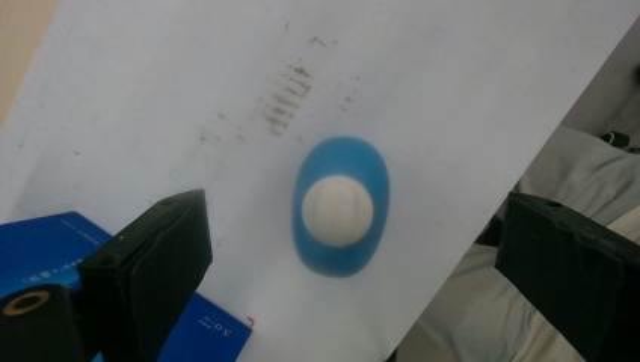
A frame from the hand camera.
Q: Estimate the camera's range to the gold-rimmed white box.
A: Not visible
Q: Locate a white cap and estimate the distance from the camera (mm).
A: (337, 210), 143 millimeters
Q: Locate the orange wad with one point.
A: Orange wad not found
